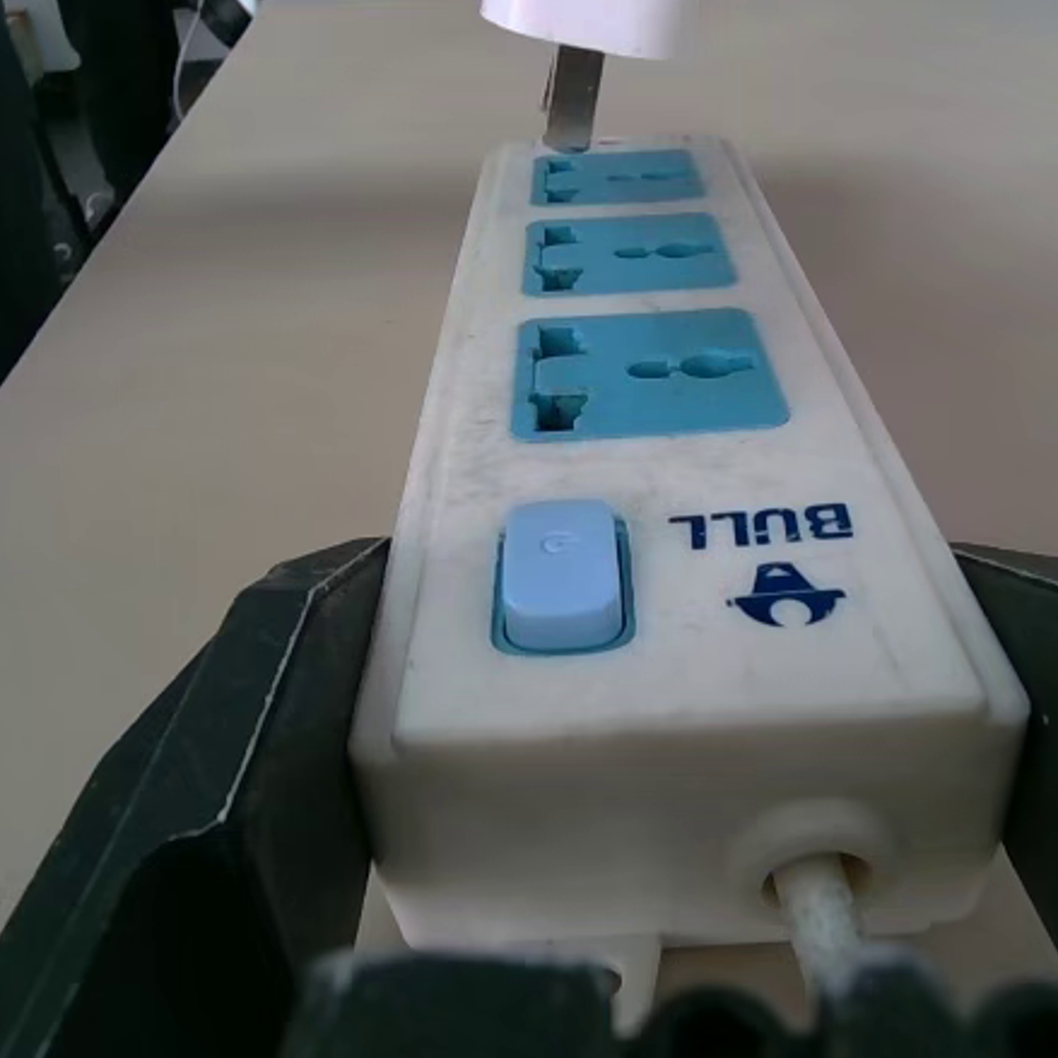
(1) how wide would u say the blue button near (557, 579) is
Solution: About 0.5 inches.
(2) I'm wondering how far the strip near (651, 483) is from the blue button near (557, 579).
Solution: About 0.8 inches.
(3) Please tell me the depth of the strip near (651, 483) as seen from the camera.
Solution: About 3.8 inches.
